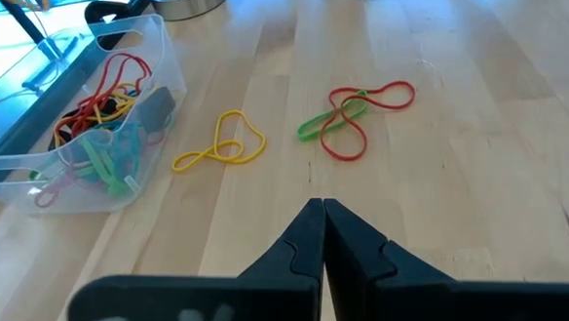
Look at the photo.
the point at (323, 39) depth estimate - 38.4 centimeters.
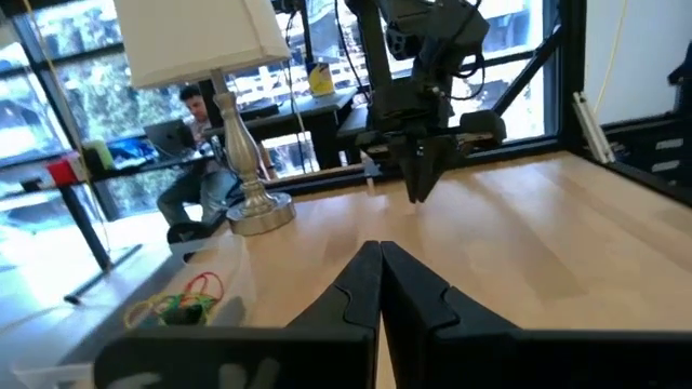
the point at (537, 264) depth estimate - 38.3 centimeters.
